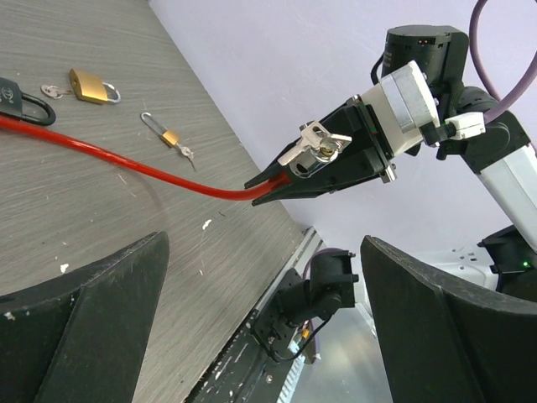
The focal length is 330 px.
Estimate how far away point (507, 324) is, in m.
0.059
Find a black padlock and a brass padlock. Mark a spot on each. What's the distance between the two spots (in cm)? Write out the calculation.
Black padlock: pixel (13, 104), depth ≈ 35.4 cm
Brass padlock: pixel (88, 86), depth ≈ 46.4 cm
Difference across the image ≈ 6.3 cm
Depth difference = 46.4 - 35.4 = 11.0 cm
Straight-line distance = sqrt(difference across the image^2 + depth difference^2) = sqrt(6.3^2 + 11.0^2) = 12.7 cm
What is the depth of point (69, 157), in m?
0.403
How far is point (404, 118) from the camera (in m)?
0.227
